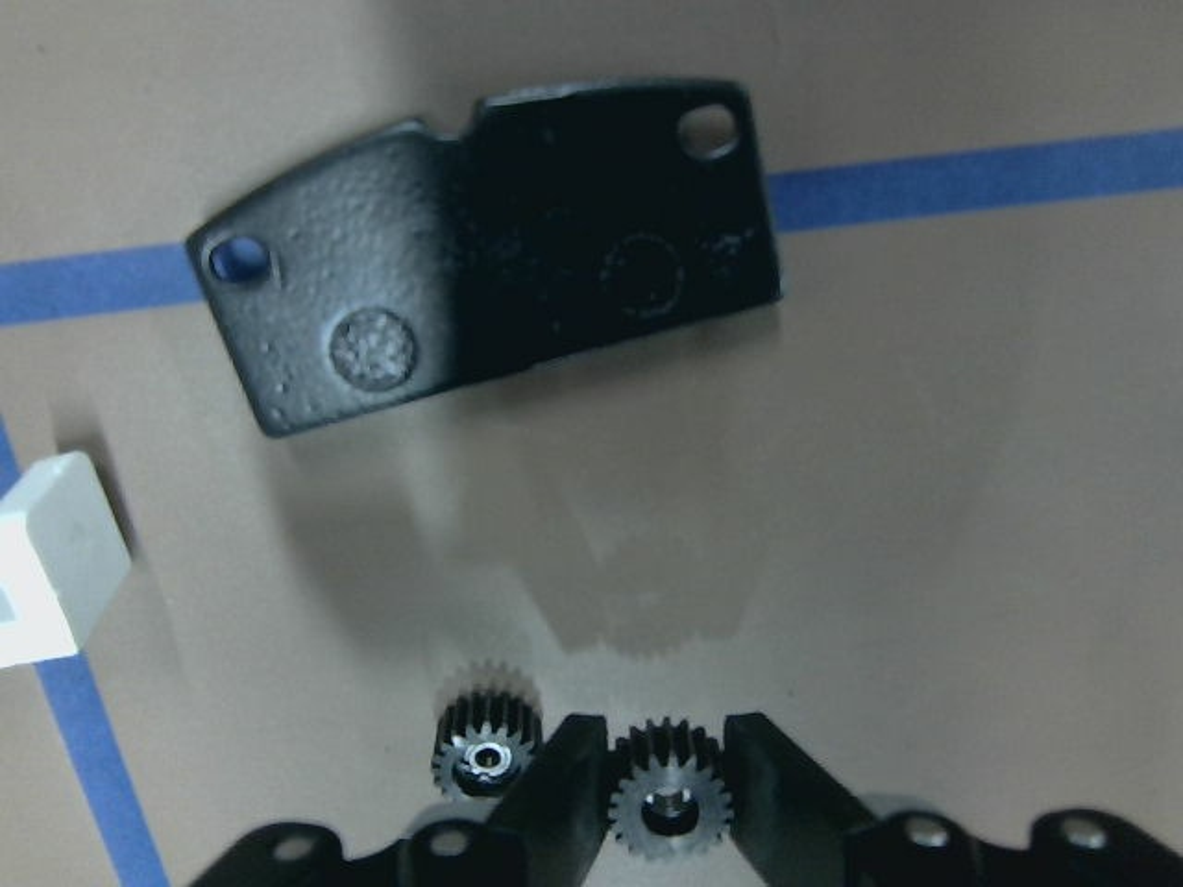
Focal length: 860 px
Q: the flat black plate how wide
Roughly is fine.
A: 38 mm.
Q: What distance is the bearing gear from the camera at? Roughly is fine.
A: 145 mm.
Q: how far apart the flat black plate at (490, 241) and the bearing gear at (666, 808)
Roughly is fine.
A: 98 mm.
